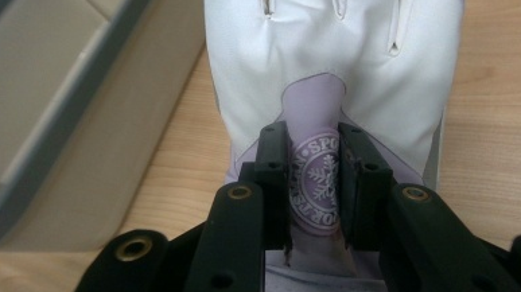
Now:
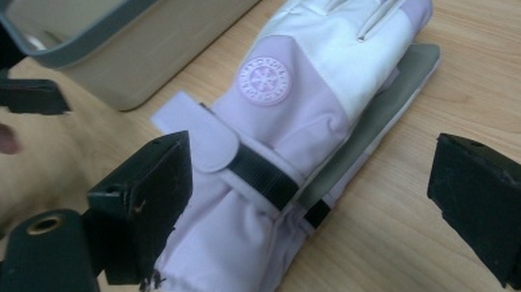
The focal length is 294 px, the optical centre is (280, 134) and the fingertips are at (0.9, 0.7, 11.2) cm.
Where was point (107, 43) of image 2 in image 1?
[49, 183]
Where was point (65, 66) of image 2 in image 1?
[3, 238]
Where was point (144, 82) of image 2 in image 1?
[113, 203]
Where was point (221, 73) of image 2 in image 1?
[200, 150]
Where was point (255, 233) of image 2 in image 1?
out of view
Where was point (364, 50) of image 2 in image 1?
[402, 66]
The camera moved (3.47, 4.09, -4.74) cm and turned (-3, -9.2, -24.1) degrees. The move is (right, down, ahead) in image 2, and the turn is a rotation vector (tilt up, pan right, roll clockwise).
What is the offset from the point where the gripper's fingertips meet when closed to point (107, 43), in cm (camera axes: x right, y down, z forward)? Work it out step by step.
Match in image 1: (49, 183)
Lens distortion: small
Without the rotation = (49, 183) rotated by (3, 9.2, 24.1) degrees = (119, 84)
Shift in y = 84 - 43 = 41 px
Pixels from centre = 84 - 134 = -50 px
Depth = (focal length * move down - pixels from centre * move ahead) / shift = (294 * 4.09 - (-50) * (-4.74)) / 41 = (1202.46 - 237) / 41 = 965.46 / 41 = 23.5 cm
Right of the camera ≈ -14.1 cm
Down from the camera ≈ -7.3 cm
From the fingertips = (right, down, depth) - fingertips = (-14.1, -7.3, 23.5) - (0.9, 0.7, 11.2) = (-15.0, -8.0, 12.3) cm
Is that point where the fingertips would close? no
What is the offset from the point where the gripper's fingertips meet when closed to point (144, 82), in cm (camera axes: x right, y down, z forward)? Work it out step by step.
Match in image 1: (113, 203)
Lens distortion: small
Without the rotation = (113, 203) rotated by (3, 9.2, 24.1) degrees = (161, 124)
Shift in y = 124 - 82 = 42 px
Pixels from centre = 124 - 134 = -10 px
Depth = (focal length * move down - pixels from centre * move ahead) / shift = (294 * 4.09 - (-10) * (-4.74)) / 42 = (1202.46 - 47.4) / 42 = 1155.06 / 42 = 27.5 cm
Right of the camera = (x - centre x) * depth / focal length = (144 - 280) * 27.5 / 294 = -12.7 cm
Down from the camera = (y - centre y) * depth / focal length = (82 - 134) * 27.5 / 294 = -4.9 cm
From the fingertips = (right, down, depth) - fingertips = (-12.7, -4.9, 27.5) - (0.9, 0.7, 11.2) = (-13.6, -5.6, 16.3) cm
Is that point where the fingertips would close? no
